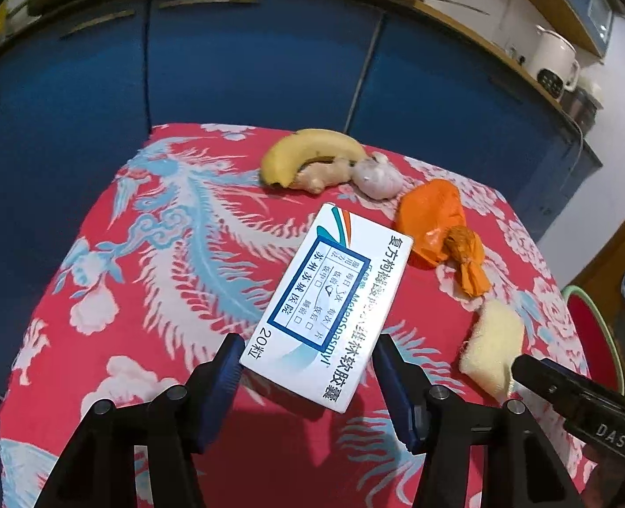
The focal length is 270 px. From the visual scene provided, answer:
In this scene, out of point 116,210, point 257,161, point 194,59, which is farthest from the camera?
point 194,59

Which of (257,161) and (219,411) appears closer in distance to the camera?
(219,411)

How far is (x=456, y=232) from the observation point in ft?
0.719

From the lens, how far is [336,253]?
125mm

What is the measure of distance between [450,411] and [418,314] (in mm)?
132

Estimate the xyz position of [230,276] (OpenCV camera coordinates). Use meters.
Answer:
(-0.055, 0.015, 0.178)

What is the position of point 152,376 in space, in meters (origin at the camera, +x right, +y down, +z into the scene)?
(-0.089, 0.067, 0.121)

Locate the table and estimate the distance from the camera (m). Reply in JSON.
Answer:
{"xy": [97, 302], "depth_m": 0.139}

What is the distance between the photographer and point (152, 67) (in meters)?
0.310

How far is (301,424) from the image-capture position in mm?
124

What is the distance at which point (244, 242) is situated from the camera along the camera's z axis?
0.658ft

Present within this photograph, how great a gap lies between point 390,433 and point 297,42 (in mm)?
505

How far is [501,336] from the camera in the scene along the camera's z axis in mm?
162

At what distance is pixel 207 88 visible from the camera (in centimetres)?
37.4

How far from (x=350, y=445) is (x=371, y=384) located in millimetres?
40

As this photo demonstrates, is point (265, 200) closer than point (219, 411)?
No

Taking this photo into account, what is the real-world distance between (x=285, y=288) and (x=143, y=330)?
3.84 inches

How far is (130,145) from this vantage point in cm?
39.7
